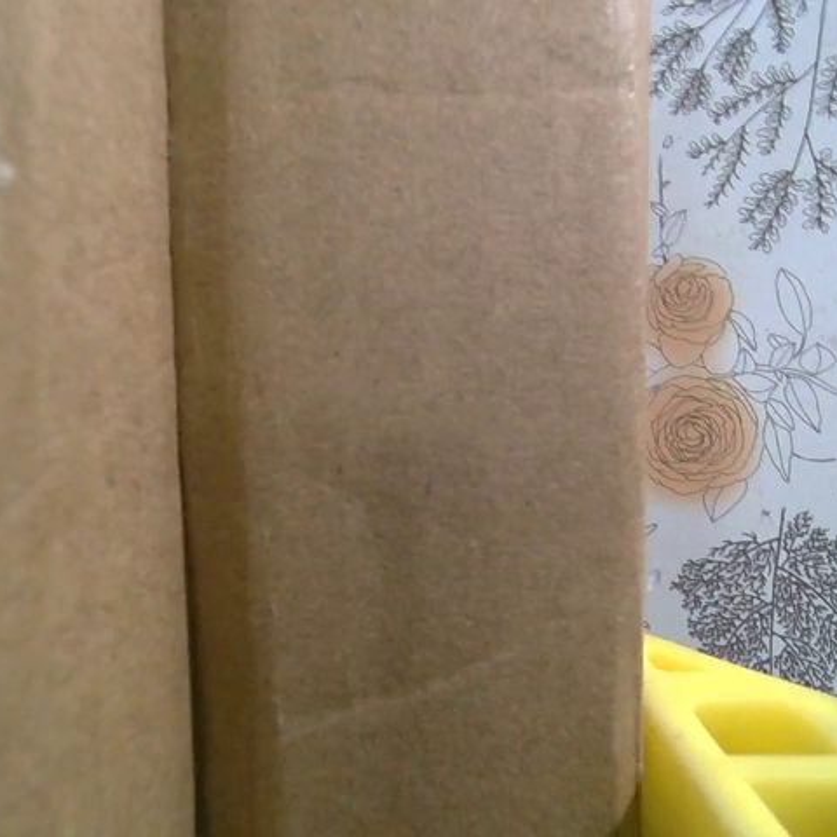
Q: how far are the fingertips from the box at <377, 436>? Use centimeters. 4.8 centimeters.
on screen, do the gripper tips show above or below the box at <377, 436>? Below.
